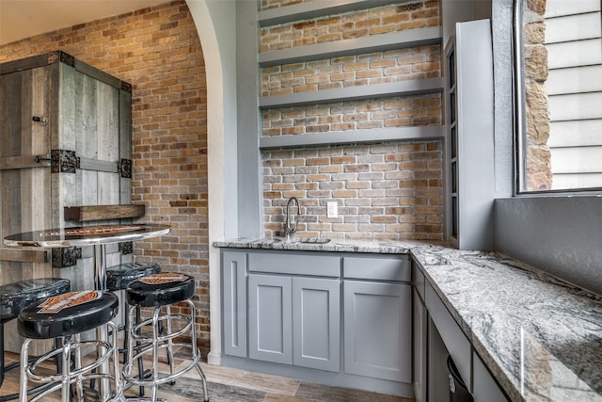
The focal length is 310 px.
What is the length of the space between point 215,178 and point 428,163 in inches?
66.3

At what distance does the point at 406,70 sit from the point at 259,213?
167 centimetres

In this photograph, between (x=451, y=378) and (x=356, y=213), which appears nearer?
(x=451, y=378)

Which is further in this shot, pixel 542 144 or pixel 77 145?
pixel 77 145

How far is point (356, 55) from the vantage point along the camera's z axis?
2531 mm

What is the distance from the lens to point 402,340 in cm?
197

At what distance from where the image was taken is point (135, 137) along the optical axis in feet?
10.2

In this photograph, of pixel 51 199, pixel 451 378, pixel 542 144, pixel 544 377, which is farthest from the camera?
pixel 51 199

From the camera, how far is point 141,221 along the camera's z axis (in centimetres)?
304

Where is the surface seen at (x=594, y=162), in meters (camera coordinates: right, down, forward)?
(1.14, -0.15, 1.19)

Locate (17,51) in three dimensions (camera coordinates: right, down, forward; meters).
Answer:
(-3.26, -1.72, 3.53)

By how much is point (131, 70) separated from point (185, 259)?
1.98 meters

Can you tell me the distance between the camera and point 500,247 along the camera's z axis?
183 centimetres

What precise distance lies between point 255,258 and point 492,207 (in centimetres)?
163

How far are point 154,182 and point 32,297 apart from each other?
4.86 ft

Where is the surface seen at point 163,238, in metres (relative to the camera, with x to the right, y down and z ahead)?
(-1.33, 0.36, 2.95)

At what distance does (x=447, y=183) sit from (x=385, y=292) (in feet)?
3.04

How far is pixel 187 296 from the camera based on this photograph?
1.79 meters

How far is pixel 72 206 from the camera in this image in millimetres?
2508

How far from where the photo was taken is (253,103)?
2674mm

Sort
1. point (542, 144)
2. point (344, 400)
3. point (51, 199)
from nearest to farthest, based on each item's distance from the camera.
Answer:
point (542, 144), point (344, 400), point (51, 199)

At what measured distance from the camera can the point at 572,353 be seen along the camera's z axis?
662 millimetres

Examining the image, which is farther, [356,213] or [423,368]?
[356,213]
